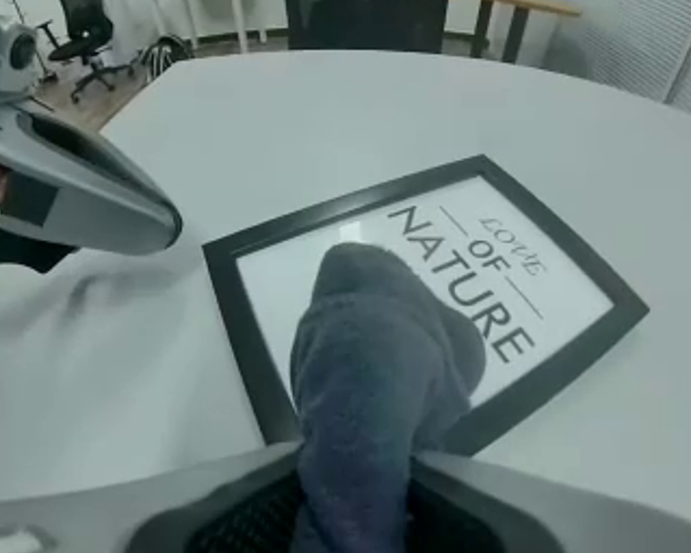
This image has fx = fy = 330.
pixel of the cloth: x=373, y=389
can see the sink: no
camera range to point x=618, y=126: 299 mm
